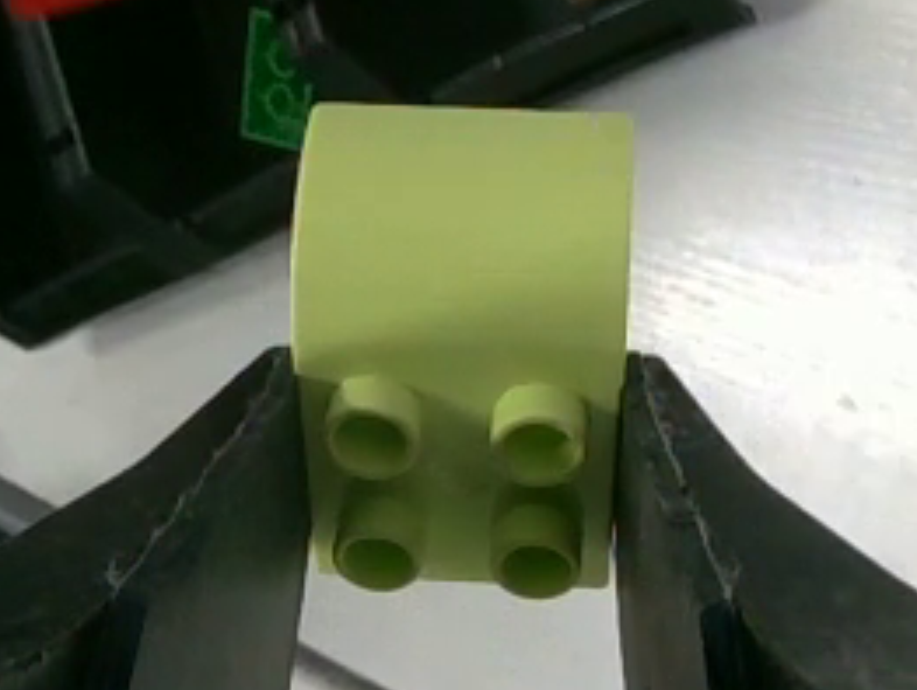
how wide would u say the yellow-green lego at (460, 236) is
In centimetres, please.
3.2 centimetres
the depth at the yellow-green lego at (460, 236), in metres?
0.129 metres
